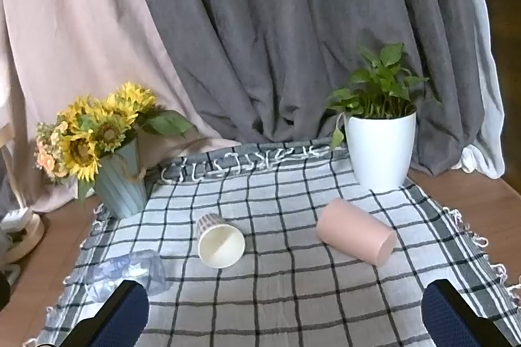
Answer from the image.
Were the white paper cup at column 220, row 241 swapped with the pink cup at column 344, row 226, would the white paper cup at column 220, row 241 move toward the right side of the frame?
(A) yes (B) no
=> A
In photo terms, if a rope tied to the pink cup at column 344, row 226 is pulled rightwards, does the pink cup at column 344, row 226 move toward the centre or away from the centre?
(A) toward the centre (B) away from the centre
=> B
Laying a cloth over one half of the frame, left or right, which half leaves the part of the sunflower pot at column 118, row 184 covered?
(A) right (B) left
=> B
